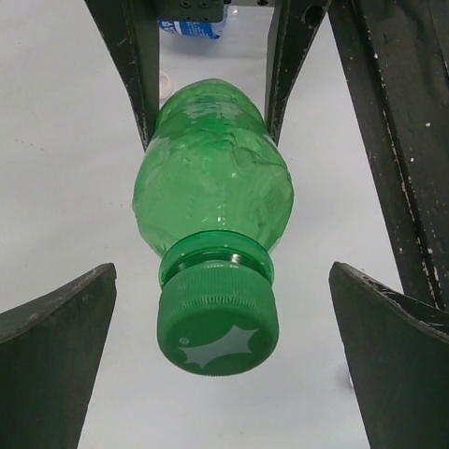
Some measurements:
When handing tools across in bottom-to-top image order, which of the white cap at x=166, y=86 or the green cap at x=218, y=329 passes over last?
the white cap
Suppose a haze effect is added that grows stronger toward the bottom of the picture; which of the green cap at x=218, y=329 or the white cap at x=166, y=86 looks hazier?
the green cap
